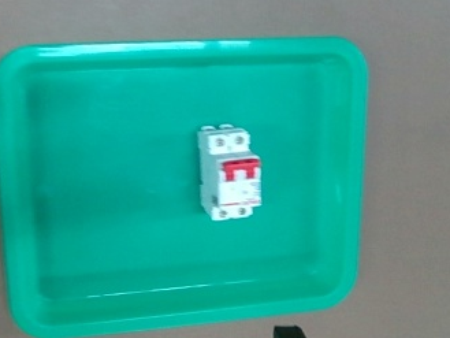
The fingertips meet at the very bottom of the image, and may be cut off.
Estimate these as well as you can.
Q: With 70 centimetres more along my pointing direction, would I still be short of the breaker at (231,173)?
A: No
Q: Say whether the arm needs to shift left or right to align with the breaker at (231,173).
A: Right, I think.
